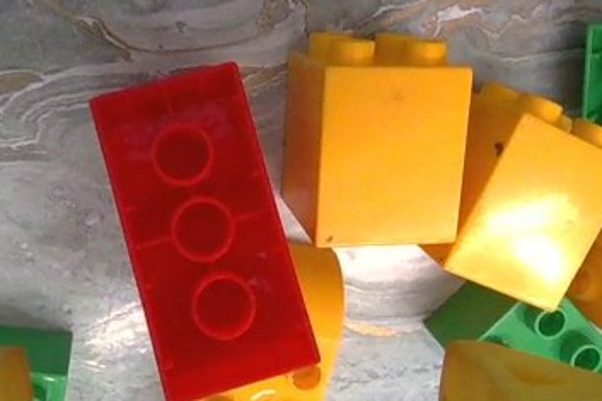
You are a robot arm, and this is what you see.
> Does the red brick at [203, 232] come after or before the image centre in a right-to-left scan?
after
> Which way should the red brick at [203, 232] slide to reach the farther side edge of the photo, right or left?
right
